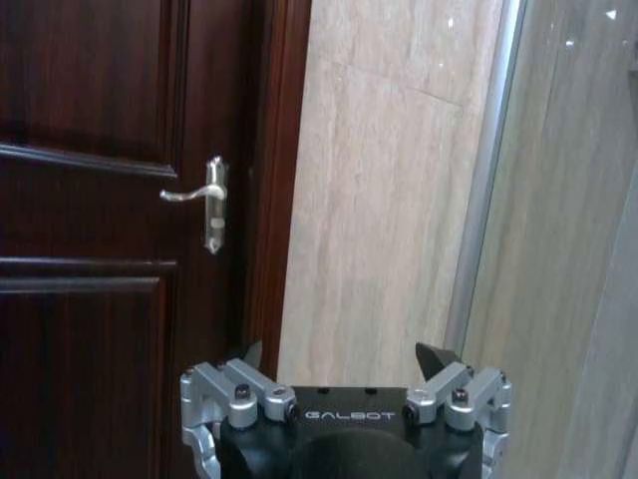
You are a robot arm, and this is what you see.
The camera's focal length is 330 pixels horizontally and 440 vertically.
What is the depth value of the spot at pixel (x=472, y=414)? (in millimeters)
It's roughly 118 mm from the lens.
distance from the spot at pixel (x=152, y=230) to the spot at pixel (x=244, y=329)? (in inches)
About 9.0 in apart.
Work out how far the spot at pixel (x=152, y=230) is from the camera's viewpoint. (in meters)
The camera is 0.616 m from the spot at pixel (x=152, y=230).
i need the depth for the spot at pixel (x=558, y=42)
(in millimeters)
Somewhere near 712 mm.
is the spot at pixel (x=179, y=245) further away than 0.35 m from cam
Yes
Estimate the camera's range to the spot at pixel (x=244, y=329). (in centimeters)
Estimated at 64.8 cm.
